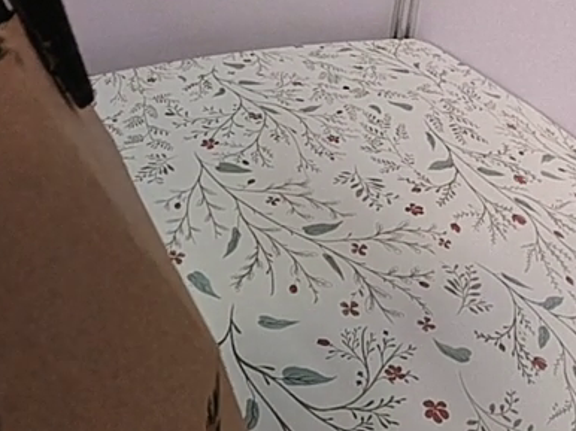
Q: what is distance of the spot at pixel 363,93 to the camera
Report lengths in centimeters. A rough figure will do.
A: 62cm.
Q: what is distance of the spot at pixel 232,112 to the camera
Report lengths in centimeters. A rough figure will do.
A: 55cm.
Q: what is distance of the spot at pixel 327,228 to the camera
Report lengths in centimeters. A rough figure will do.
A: 41cm.
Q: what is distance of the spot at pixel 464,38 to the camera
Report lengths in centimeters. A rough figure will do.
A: 75cm.
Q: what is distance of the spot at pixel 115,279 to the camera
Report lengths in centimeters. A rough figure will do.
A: 6cm.
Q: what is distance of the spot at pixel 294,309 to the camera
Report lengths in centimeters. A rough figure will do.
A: 34cm.
